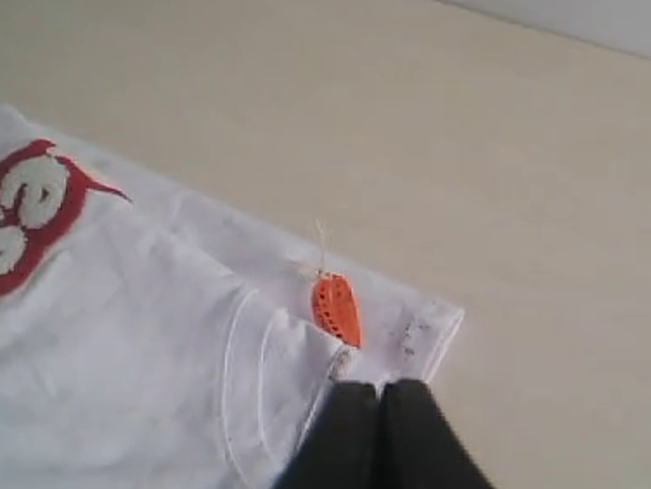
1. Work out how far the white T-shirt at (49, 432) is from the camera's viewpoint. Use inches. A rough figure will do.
Maybe 16 in.
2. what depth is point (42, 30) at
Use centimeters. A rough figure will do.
56 cm from the camera.
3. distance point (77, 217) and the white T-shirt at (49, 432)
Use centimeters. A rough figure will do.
10 cm
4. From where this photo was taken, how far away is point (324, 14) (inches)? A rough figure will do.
Point (324, 14) sits about 22 in away.
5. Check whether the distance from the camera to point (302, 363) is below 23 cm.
no
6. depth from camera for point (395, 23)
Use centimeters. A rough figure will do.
55 cm, roughly.
